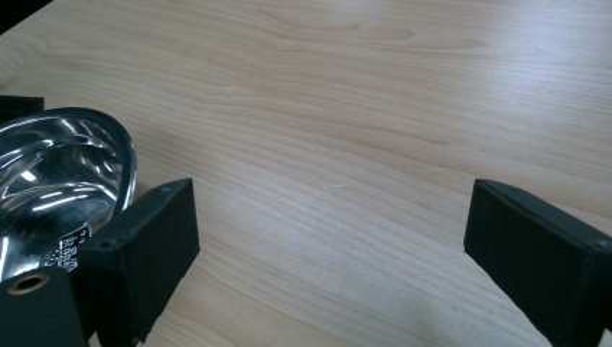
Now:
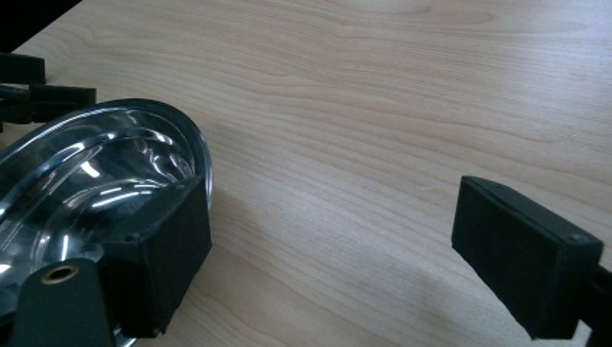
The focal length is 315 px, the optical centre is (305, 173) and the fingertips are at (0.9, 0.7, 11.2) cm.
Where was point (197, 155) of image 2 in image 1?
[124, 160]
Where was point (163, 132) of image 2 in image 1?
[100, 139]
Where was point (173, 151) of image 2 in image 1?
[108, 156]
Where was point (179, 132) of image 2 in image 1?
[112, 139]
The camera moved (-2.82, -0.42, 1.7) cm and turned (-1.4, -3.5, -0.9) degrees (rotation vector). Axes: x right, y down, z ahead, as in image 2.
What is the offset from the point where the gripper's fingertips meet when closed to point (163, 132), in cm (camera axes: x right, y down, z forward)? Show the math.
Match in image 1: (100, 139)
Lens distortion: small
With the camera's turn undone = (100, 139) rotated by (1.4, 3.5, 0.9) degrees = (126, 130)
Shift in x = 126 - 163 = -37 px
Pixels from centre = 126 - 305 = -179 px
Depth = (focal length * move right - pixels from centre * move ahead) / shift = (315 * (-2.82) - (-179) * 1.7) / (-37) = (-888.3 - (-304.3)) / (-37) = -584 / (-37) = 15.8 cm
Right of the camera = (x - centre x) * depth / focal length = (163 - 305) * 15.8 / 315 = -7.1 cm
Down from the camera = (y - centre y) * depth / focal length = (132 - 173) * 15.8 / 315 = -2.1 cm
From the fingertips = (right, down, depth) - fingertips = (-7.1, -2.1, 15.8) - (0.9, 0.7, 11.2) = (-8.0, -2.8, 4.6) cm
Would closing now pinch that exact spot? no
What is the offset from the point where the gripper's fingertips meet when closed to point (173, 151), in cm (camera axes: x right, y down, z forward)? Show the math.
Match in image 1: (108, 156)
Lens distortion: small
With the camera's turn undone = (108, 156) rotated by (1.4, 3.5, 0.9) degrees = (134, 146)
Shift in x = 134 - 173 = -39 px
Pixels from centre = 134 - 305 = -171 px
Depth = (focal length * move right - pixels from centre * move ahead) / shift = (315 * (-2.82) - (-171) * 1.7) / (-39) = (-888.3 - (-290.7)) / (-39) = -597.6 / (-39) = 15.3 cm
Right of the camera = (x - centre x) * depth / focal length = (173 - 305) * 15.3 / 315 = -6.4 cm
Down from the camera = (y - centre y) * depth / focal length = (151 - 173) * 15.3 / 315 = -1.1 cm
From the fingertips = (right, down, depth) - fingertips = (-6.4, -1.1, 15.3) - (0.9, 0.7, 11.2) = (-7.3, -1.8, 4.1) cm
Would closing now pinch that exact spot? no
